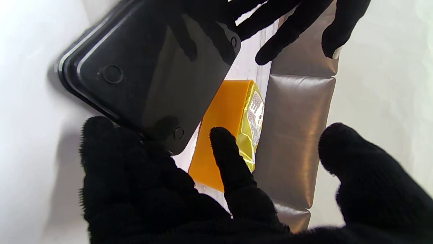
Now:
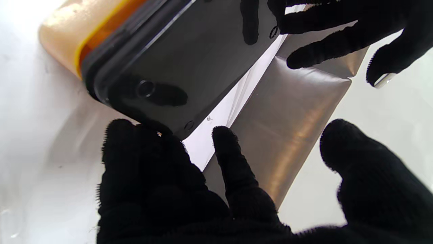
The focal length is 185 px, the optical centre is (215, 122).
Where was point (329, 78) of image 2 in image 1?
[318, 81]
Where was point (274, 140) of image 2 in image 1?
[293, 142]
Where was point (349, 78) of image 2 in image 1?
[333, 77]
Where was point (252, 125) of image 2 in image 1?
[273, 136]
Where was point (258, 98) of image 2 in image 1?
[269, 113]
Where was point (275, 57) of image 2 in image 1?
[270, 76]
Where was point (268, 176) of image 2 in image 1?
[298, 169]
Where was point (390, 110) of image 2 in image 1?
[370, 94]
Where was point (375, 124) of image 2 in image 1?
[362, 108]
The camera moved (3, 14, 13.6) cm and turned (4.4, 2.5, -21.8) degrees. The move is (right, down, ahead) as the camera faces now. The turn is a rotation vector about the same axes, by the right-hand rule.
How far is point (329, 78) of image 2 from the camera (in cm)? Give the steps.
Match in image 1: (318, 81)
Lens distortion: small
With the camera's turn undone = (318, 81) rotated by (-4.4, -2.5, 21.8) degrees = (312, 134)
Parallax in y = 134 - 78 = 56 px
Pixels from centre = 134 - 122 = 12 px
Depth = (focal length * move down - pixels from centre * move ahead) / parallax = (185 * 14 - 12 * 13.6) / 56 = (2590 - 163.2) / 56 = 2426.8 / 56 = 43.3 cm
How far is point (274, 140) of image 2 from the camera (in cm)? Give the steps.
Match in image 1: (293, 142)
Lens distortion: small
With the camera's turn undone = (293, 142) rotated by (-4.4, -2.5, 21.8) degrees = (269, 182)
Parallax in y = 182 - 140 = 42 px
Pixels from centre = 182 - 122 = 60 px
Depth = (focal length * move down - pixels from centre * move ahead) / parallax = (185 * 14 - 60 * 13.6) / 42 = (2590 - 816) / 42 = 1774 / 42 = 42.2 cm
